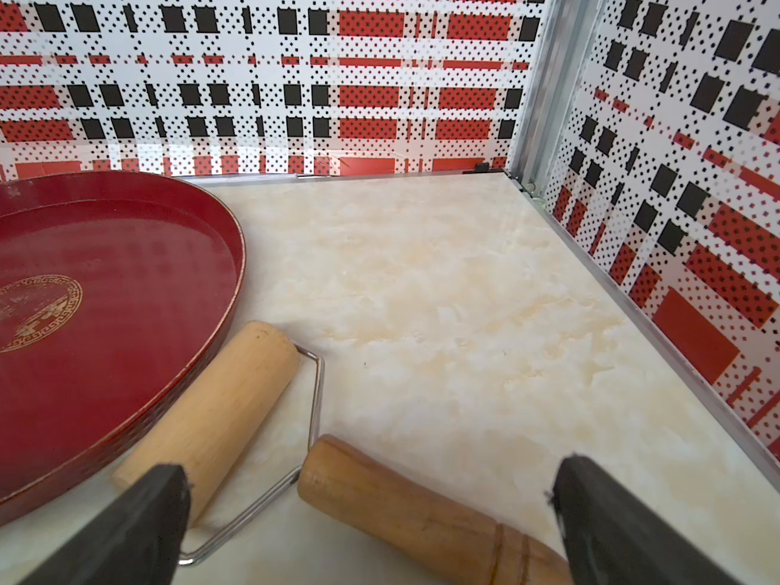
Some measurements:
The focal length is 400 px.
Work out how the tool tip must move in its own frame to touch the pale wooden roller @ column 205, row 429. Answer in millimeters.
It's 75 millimeters left, 60 millimeters down and 72 millimeters forward in the gripper's frame.

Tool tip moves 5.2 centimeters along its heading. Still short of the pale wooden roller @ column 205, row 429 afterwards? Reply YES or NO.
YES.

